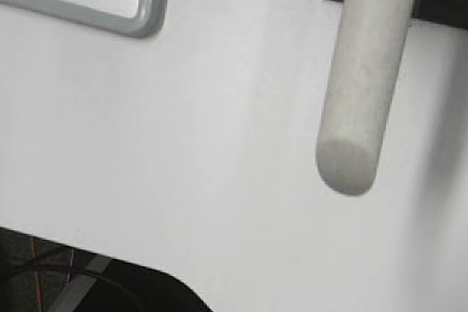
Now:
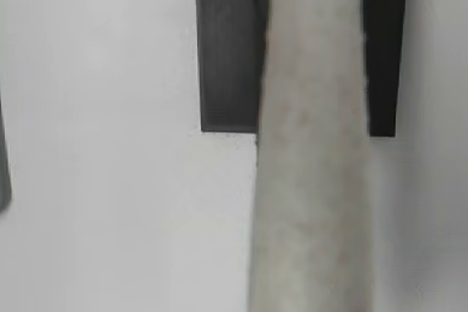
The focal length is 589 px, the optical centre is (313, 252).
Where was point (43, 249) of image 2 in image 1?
[175, 78]
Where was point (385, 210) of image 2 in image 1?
[457, 97]
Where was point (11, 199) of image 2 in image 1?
[162, 26]
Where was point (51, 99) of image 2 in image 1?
out of view
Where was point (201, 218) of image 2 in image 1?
[303, 75]
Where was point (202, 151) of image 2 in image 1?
[318, 17]
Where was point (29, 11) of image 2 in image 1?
out of view
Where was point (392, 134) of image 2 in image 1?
out of view
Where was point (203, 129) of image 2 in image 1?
out of view
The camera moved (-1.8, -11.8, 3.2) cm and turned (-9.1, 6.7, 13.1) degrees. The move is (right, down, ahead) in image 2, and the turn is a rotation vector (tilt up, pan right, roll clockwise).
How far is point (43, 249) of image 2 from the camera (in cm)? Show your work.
Match in image 1: (175, 78)
Lens distortion: small
Corrected for the turn = (175, 78) rotated by (9.1, -6.7, -13.1) degrees = (38, 10)
Parallax in y = 10 − 249 = -239 px
Pixels from centre = 10 − 252 = -242 px
Depth = (focal length × move down − pixels from centre × move ahead) ÷ parallax = (589 × (-11.8) − (-242) × 3.2) ÷ (-239) = (-6950.2 − (-774.4)) ÷ (-239) = -6175.8 ÷ (-239) = 25.8 cm
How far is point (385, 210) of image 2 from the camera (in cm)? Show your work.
Match in image 1: (457, 97)
Lens distortion: small
Corrected for the turn = (457, 97) rotated by (9.1, -6.7, -13.1) degrees = (342, -26)
Parallax in y = -26 − 210 = -236 px
Pixels from centre = -26 − 252 = -278 px
Depth = (focal length × move down − pixels from centre × move ahead) ÷ parallax = (589 × (-11.8) − (-278) × 3.2) ÷ (-236) = (-6950.2 − (-889.6)) ÷ (-236) = -6060.6 ÷ (-236) = 25.7 cm
